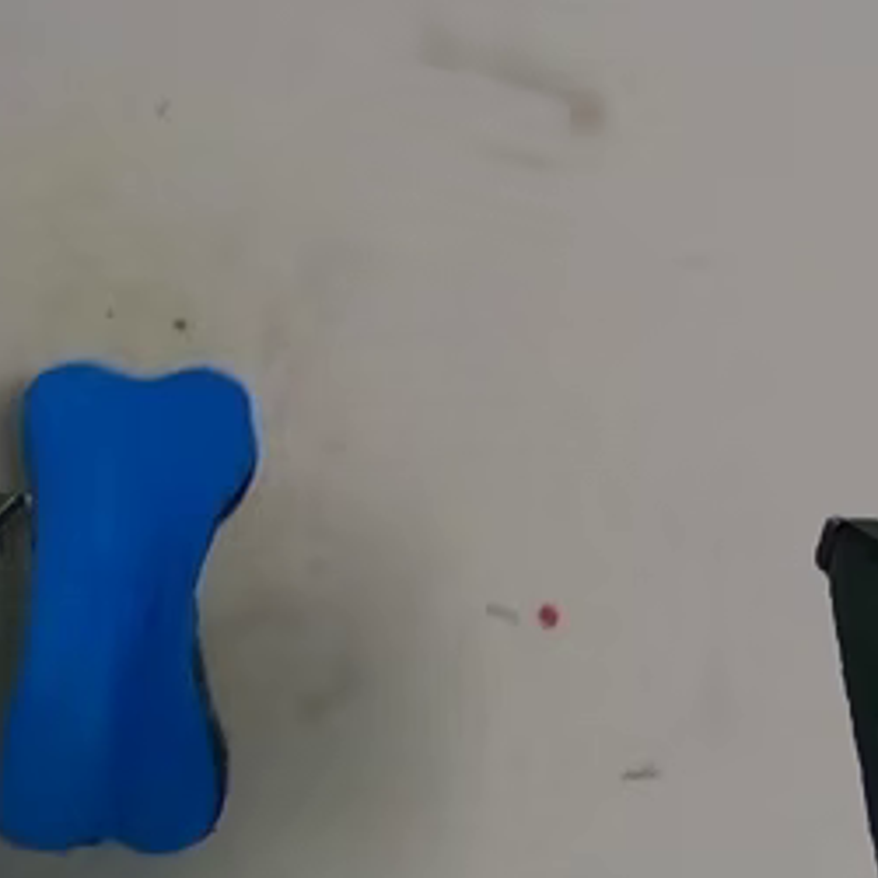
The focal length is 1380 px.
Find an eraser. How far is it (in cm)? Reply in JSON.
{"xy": [124, 610], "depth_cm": 17.9}
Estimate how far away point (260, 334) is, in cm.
20.9
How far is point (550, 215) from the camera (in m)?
0.215
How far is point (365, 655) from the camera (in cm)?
19.1
